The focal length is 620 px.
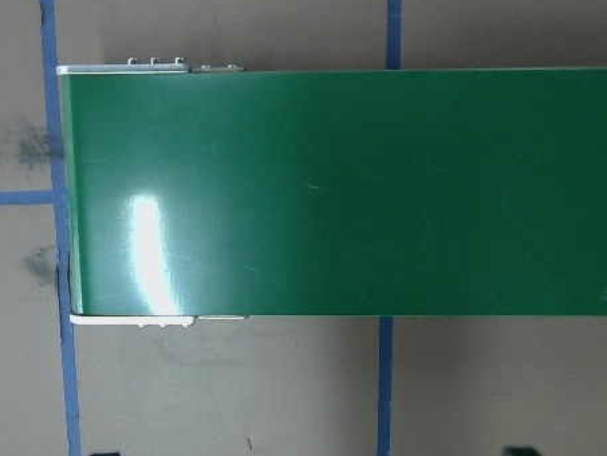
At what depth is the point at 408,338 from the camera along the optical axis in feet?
1.537

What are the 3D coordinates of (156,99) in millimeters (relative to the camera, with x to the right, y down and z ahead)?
(-89, -78, 372)

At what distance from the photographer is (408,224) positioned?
38.8 cm

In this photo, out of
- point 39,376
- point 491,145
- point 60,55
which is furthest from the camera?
point 39,376

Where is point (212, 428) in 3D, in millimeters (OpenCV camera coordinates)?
(-71, 156, 475)

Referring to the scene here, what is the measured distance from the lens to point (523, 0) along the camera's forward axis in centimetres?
43.8

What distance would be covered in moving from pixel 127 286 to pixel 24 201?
0.125 m

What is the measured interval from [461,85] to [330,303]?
6.08 inches

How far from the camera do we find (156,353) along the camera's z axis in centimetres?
46.5

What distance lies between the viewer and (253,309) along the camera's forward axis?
39.1cm

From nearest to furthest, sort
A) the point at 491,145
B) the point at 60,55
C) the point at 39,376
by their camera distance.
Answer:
the point at 491,145 → the point at 60,55 → the point at 39,376

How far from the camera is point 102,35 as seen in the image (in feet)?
1.417

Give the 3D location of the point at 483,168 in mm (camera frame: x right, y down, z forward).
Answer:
(109, -36, 386)

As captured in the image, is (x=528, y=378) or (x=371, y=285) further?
(x=528, y=378)

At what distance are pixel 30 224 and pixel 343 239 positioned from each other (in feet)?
0.775

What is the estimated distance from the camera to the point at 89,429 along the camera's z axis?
47.2 cm

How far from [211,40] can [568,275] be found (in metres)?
0.282

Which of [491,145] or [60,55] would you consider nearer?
[491,145]

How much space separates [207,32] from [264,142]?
110 mm

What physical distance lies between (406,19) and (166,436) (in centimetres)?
35.6

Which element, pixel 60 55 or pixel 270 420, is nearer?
pixel 60 55

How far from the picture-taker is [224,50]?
436 millimetres

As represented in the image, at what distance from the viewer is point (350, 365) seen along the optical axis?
471 mm
